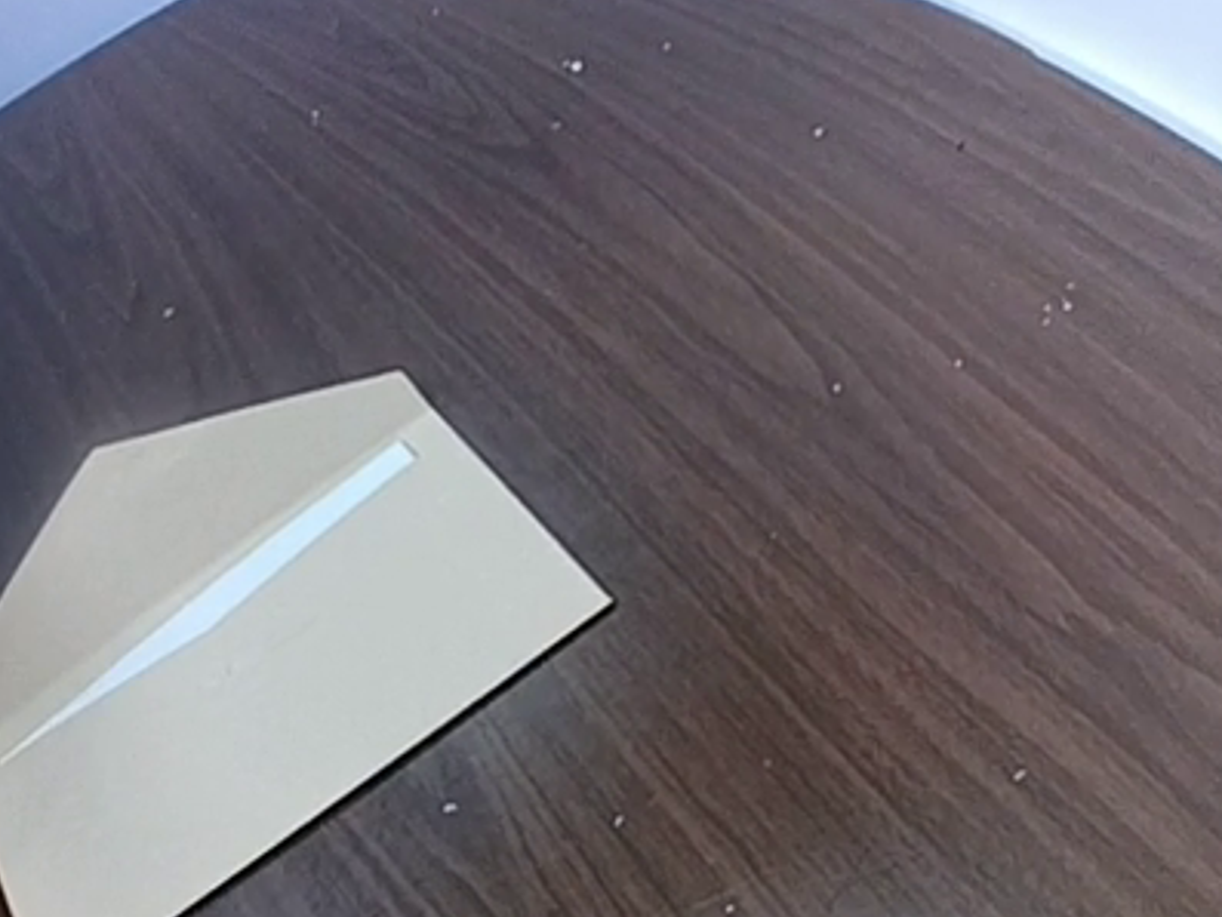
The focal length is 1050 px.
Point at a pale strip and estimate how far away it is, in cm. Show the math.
Position in the image: (269, 570)
Endpoints: (81, 713), (406, 444)
Apparent size = sqrt((406 - 81)**2 + (713 - 444)**2) = 422 px
Real size ~ 15.1 cm
Distance = focal length * real size / apparent size = 1050 * 15.1 / 422 = 37.6 cm
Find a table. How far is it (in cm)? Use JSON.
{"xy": [931, 410], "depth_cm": 33.6}
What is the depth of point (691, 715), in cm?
29.8
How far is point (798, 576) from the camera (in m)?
0.314
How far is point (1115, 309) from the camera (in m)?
0.344
